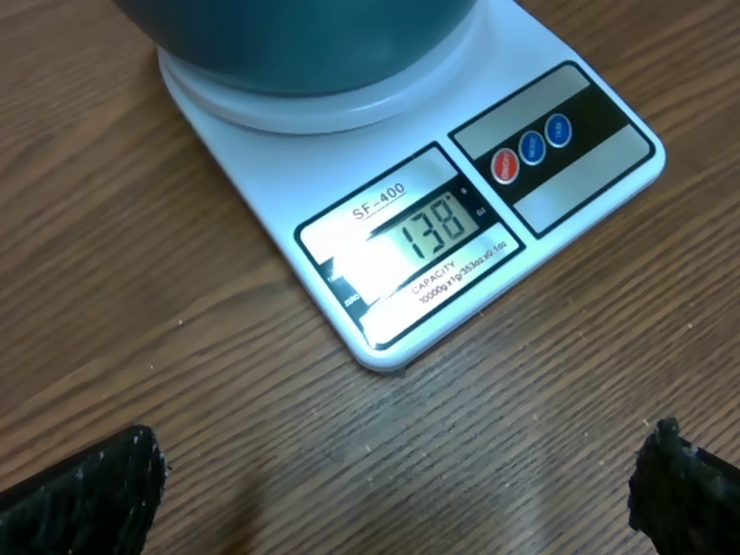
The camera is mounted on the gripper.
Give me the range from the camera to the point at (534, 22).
21.8 centimetres
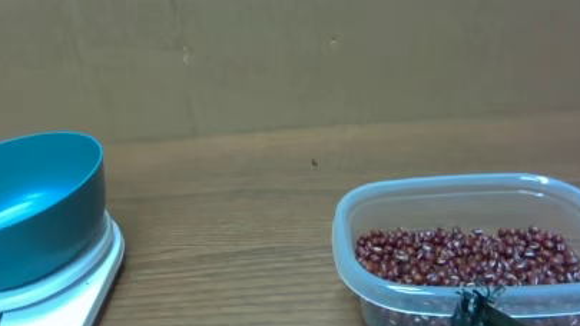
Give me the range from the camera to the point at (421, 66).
58.5 centimetres
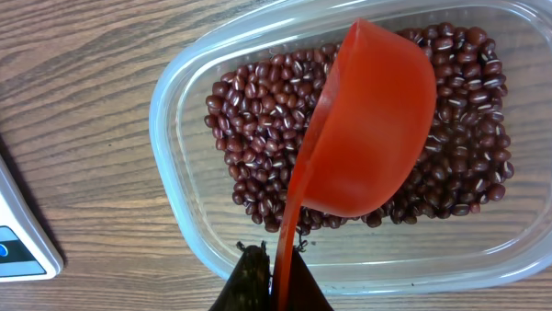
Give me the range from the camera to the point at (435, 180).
14.3 centimetres
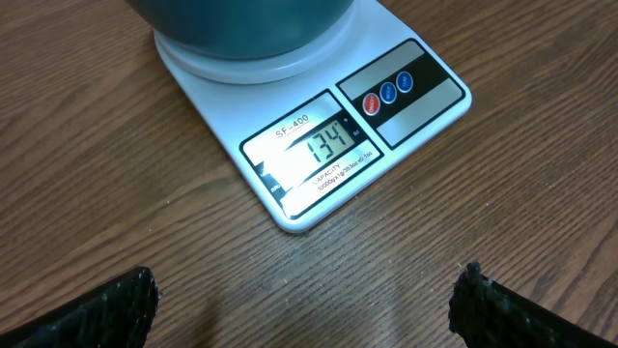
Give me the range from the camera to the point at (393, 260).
17.8 centimetres
